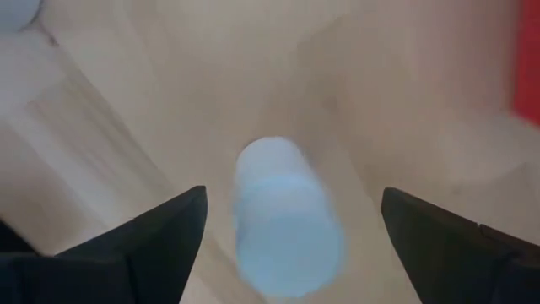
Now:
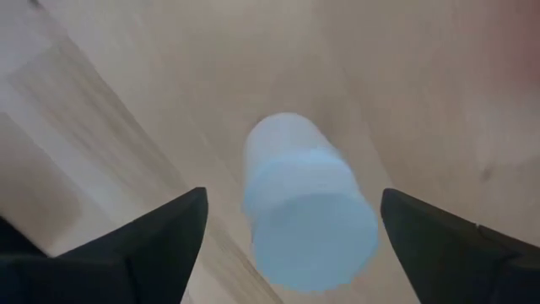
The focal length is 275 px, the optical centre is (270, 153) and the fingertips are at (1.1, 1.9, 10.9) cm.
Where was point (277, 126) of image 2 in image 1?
[266, 150]
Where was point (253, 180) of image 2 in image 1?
[242, 196]
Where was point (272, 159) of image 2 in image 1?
[260, 180]
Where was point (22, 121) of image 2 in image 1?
[33, 141]
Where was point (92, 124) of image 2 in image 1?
[95, 143]
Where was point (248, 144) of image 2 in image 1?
[238, 163]
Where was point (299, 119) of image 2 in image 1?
[285, 145]
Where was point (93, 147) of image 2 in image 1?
[94, 162]
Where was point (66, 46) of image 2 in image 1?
[77, 77]
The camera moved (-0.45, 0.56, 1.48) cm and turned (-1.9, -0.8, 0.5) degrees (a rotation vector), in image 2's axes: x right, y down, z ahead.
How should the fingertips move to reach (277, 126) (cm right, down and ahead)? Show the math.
Match in image 1: (266, 150)
Lens distortion: small
Without the rotation = (266, 150) rotated by (1.9, 0.8, -0.5) degrees = (270, 141)
Parallax in y = 141 - 126 = 15 px
Pixels from centre = 141 - 153 = -12 px
Depth = (focal length · move down - pixels from centre · move ahead) / parallax = (275 · 0.56 - (-12) · 1.48) / 15 = (154 - (-17.76)) / 15 = 171.76 / 15 = 11.5 cm
Right of the camera = (x - centre x) · depth / focal length = (277 - 270) · 11.5 / 275 = 0.3 cm
Down from the camera = (y - centre y) · depth / focal length = (126 - 153) · 11.5 / 275 = -1.1 cm
Offset = (right, down, depth) - fingertips = (0.3, -1.1, 11.5) - (1.1, 1.9, 10.9) = (-0.8, -3.0, 0.6) cm
If I closed now, would that point be between the fingertips? no
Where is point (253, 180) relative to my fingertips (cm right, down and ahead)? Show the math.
Match in image 1: (242, 196)
Lens distortion: small
Without the rotation = (242, 196) rotated by (1.9, 0.8, -0.5) degrees = (246, 187)
Parallax in x = 246 - 253 = -7 px, too small to triangulate
Depth by eye ≈ 9.0 cm
Right of the camera = (x - centre x) · depth / focal length = (253 - 270) · 9.0 / 275 = -0.6 cm
Down from the camera = (y - centre y) · depth / focal length = (180 - 153) · 9.0 / 275 = 0.9 cm
Offset = (right, down, depth) - fingertips = (-0.6, 0.9, 9.0) - (1.1, 1.9, 10.9) = (-1.7, -1.0, -1.9) cm
If I closed now, would that point be between the fingertips? maybe
